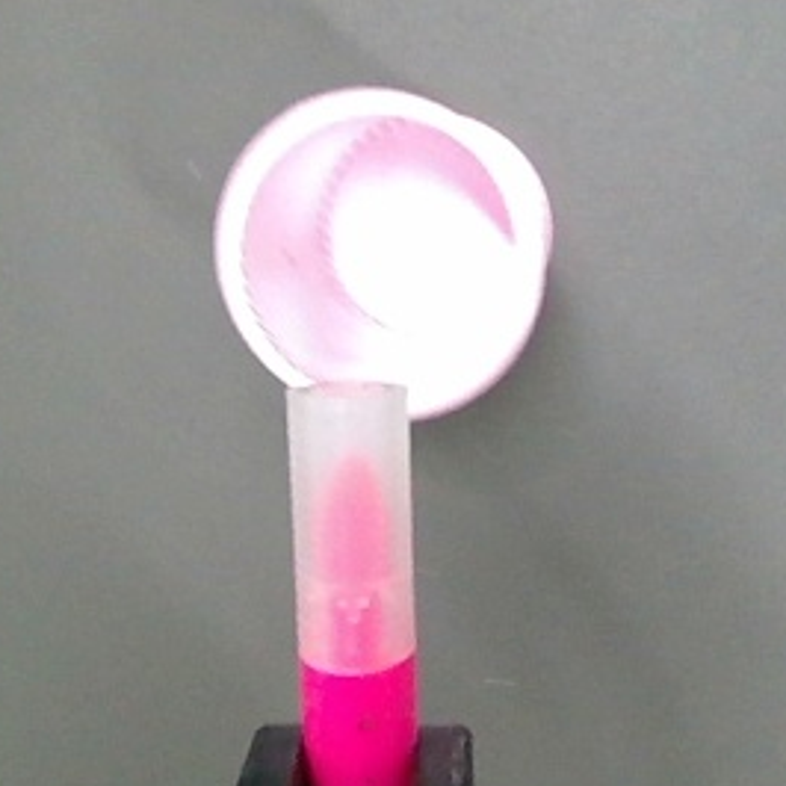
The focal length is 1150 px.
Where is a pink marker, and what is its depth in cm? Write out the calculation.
Location: (347, 426)
Endpoints: (306, 748), (415, 743)
Size in the image = √((415 - 306)² + (748 - 743)²) = 109 px
Actual size ≈ 1.4 cm
Depth = focal length × actual size / size in the image = 1150 × 1.4 / 109 = 14.8 cm
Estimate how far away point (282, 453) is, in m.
0.439
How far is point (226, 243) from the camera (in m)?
0.321
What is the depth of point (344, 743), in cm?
14.6
